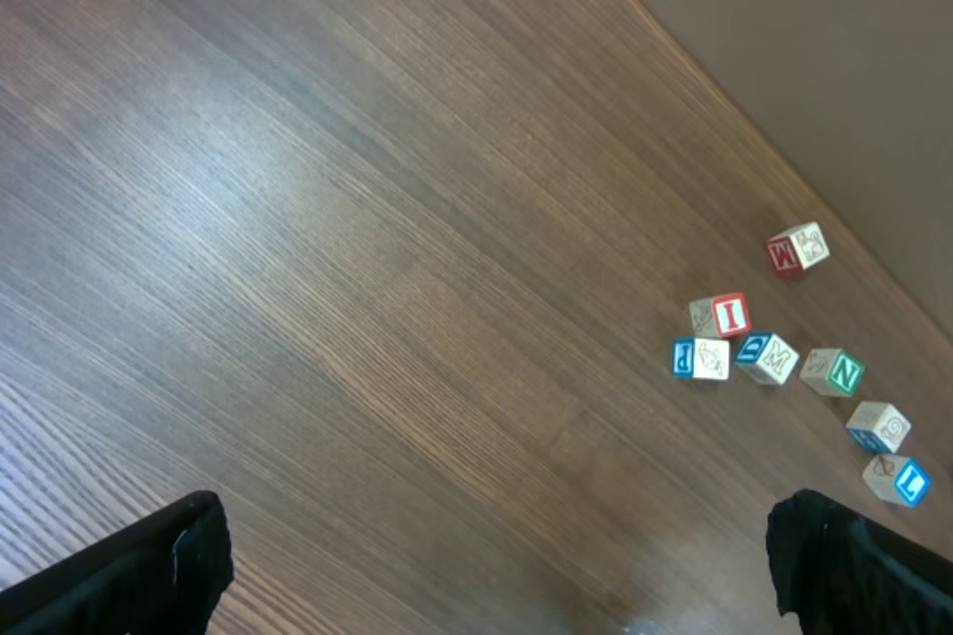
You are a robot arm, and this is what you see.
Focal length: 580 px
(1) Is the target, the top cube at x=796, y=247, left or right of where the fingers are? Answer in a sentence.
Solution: In this image, the top cube at x=796, y=247 sits on the gripper's right.
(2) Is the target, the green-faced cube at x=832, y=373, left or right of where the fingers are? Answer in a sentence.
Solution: In this image, the green-faced cube at x=832, y=373 sits on the gripper's right.
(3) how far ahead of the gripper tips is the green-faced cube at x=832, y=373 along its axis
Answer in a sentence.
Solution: The fingertips would draw level with the green-faced cube at x=832, y=373 after a forward move of 32.4 centimetres.
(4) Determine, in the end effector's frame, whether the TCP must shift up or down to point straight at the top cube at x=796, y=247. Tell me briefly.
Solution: It's down in the gripper's frame.
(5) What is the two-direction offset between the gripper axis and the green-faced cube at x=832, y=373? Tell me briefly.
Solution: Shift 25.9 centimetres to the right and 16.9 centimetres down.
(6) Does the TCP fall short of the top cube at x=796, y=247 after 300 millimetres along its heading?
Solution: yes
